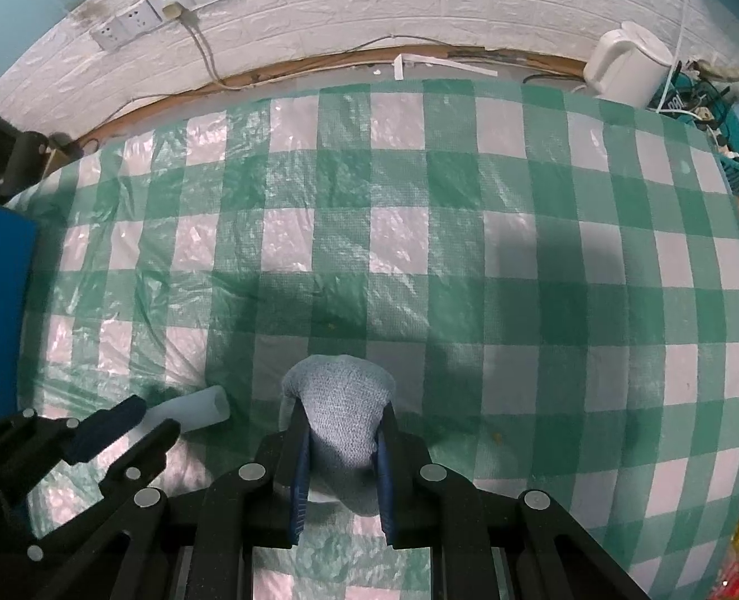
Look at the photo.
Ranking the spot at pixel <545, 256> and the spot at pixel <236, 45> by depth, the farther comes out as the spot at pixel <236, 45>.
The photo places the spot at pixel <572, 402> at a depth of 15 cm.
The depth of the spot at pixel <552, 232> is 17 cm.
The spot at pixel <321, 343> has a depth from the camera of 17 cm.
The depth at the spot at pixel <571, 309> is 16 cm.
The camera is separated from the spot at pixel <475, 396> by 16 cm.
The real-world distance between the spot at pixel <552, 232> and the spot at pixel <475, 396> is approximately 10 cm.
